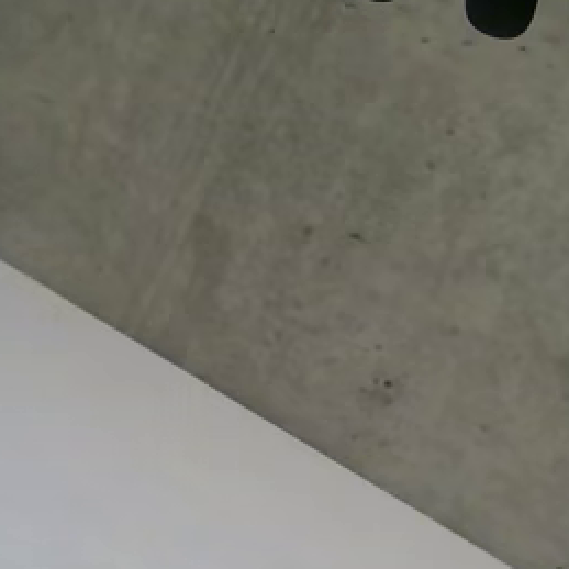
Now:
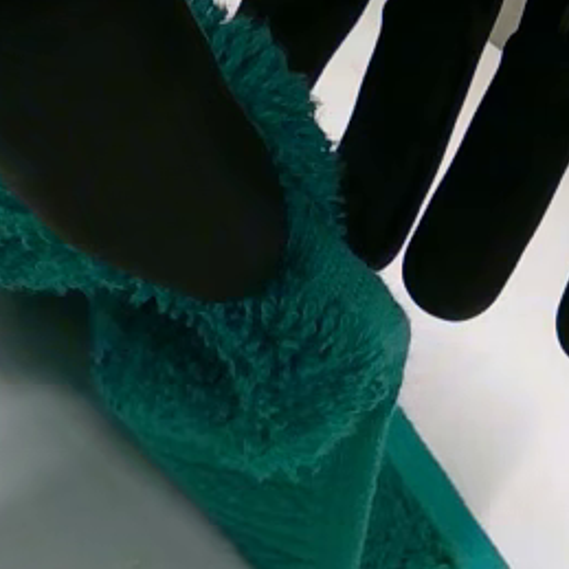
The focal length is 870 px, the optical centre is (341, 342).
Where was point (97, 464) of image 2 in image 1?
out of view
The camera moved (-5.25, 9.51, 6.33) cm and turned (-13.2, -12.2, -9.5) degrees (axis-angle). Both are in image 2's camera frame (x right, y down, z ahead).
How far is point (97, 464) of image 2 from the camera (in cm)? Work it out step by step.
In image 1: out of view, so can't triangulate
Depth by eye ≈ 17.5 cm
